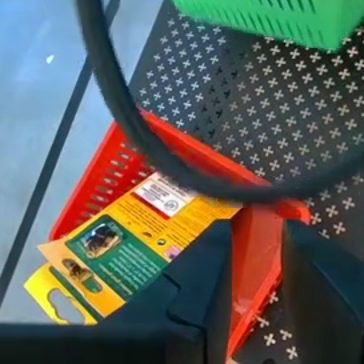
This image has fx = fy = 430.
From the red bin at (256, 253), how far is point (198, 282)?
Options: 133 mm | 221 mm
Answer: 221 mm
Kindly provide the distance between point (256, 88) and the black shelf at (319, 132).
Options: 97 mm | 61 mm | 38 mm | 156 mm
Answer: 61 mm
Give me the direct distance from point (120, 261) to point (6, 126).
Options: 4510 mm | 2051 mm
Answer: 2051 mm
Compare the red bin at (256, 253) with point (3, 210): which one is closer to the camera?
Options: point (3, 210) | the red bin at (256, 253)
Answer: the red bin at (256, 253)
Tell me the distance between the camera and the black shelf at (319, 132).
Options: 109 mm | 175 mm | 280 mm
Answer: 280 mm
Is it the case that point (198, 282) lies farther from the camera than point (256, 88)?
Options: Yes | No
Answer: No
